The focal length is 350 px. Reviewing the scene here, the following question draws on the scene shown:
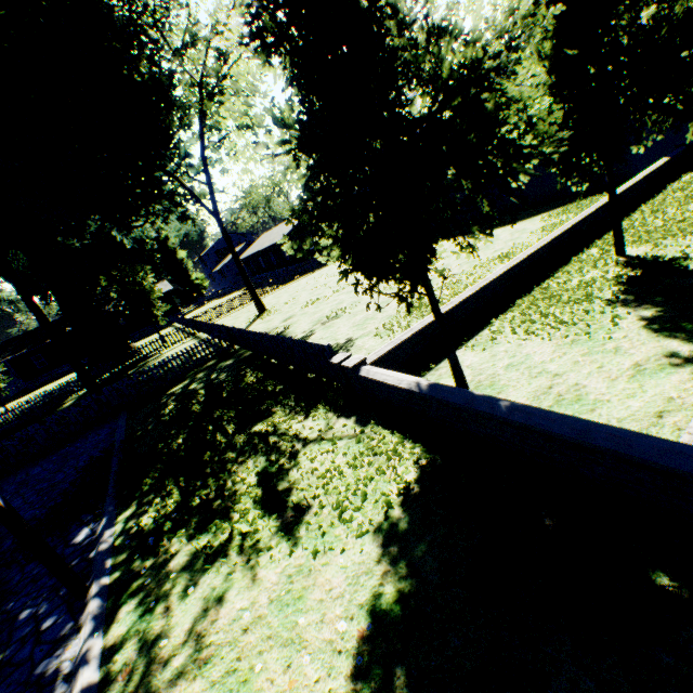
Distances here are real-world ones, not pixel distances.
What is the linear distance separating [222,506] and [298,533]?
2104 millimetres

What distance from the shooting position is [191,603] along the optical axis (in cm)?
482

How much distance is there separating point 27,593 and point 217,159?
27.8m

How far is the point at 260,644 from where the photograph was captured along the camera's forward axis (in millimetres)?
3936

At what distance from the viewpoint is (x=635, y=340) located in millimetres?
6172

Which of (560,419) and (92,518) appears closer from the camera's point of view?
(560,419)

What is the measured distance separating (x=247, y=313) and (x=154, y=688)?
1052 inches

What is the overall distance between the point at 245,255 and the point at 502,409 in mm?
56673

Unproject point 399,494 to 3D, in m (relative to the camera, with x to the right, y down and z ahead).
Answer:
(0.77, 2.16, 5.07)

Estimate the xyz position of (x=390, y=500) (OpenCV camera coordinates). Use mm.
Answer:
(634, 2230, 5008)

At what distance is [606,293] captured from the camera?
26.5ft

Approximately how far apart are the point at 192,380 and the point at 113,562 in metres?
10.4

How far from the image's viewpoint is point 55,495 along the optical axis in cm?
1013

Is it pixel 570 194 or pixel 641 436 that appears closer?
pixel 641 436

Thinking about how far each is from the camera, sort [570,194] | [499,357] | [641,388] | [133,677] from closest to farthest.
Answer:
[133,677], [641,388], [499,357], [570,194]

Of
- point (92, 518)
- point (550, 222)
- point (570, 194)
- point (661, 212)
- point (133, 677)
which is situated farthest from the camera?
point (570, 194)

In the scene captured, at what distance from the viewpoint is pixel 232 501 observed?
642 centimetres

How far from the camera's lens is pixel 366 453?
620cm

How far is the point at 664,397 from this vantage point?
4.81 meters

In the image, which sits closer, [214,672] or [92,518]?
[214,672]

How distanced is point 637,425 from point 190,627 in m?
6.43

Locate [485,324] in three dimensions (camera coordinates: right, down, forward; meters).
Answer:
(3.68, -0.59, 9.17)

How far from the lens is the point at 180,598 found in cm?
497
